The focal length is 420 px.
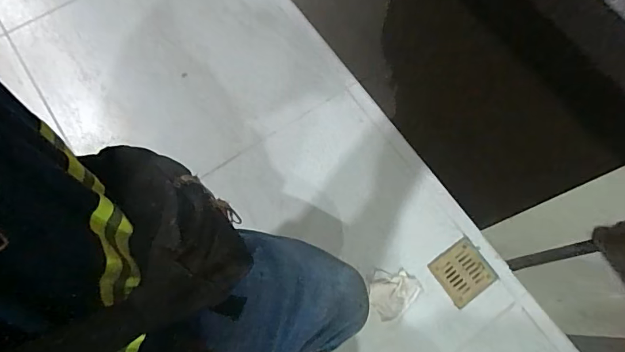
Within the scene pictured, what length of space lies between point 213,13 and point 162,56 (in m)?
0.175

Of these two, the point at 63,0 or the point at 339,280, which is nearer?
the point at 339,280

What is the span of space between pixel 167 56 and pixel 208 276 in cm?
84.0

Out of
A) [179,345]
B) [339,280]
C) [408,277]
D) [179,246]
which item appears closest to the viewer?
[179,246]

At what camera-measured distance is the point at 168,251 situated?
0.377m

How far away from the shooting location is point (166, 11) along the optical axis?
1.141 metres

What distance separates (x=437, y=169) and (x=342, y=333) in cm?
42.3

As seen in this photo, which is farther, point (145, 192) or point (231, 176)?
point (231, 176)

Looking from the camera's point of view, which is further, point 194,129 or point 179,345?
point 194,129

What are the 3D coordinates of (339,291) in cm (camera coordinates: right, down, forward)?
(4.1, 17.4, 61.9)

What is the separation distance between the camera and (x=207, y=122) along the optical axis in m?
0.987

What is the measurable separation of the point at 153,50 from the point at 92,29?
0.568 feet

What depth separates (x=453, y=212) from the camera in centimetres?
92.2

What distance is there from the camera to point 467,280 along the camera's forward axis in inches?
34.30

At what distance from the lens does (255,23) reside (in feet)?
3.578

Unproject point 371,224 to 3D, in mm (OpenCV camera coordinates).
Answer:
(132, 109, 918)

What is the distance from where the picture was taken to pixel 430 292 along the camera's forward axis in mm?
858

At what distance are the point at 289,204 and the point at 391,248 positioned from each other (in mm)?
244

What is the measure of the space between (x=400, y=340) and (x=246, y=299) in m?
0.421

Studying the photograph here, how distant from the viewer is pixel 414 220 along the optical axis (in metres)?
0.921

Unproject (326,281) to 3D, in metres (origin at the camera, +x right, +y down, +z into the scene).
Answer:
(0.022, 0.157, 0.616)

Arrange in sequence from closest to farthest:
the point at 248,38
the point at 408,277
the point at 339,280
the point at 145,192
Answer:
1. the point at 145,192
2. the point at 339,280
3. the point at 408,277
4. the point at 248,38

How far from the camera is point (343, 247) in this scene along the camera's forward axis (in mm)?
897
